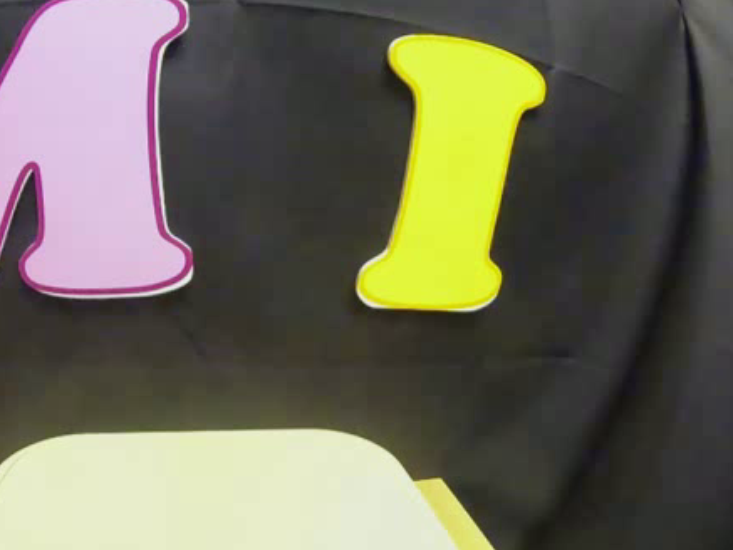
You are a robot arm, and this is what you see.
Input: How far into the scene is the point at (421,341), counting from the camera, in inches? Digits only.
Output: 21.5
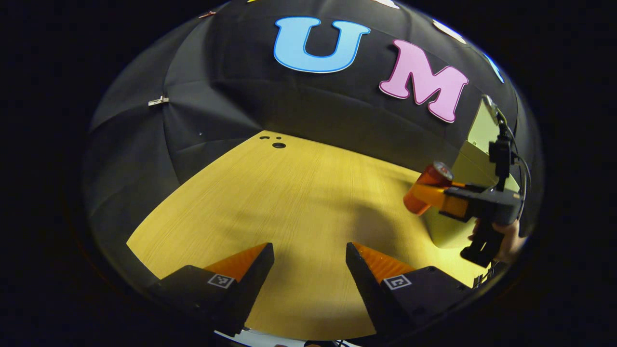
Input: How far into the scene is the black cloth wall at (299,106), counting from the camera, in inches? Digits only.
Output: 21.3
